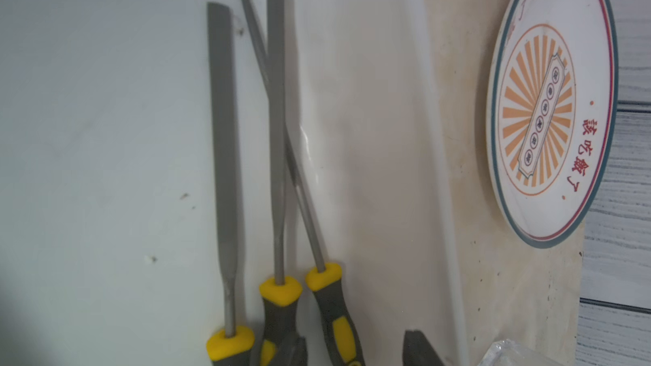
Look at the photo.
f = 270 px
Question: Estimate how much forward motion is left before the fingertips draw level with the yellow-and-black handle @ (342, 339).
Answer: 0.7 inches

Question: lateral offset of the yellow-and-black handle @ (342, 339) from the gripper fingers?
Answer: Left: 0.3 inches

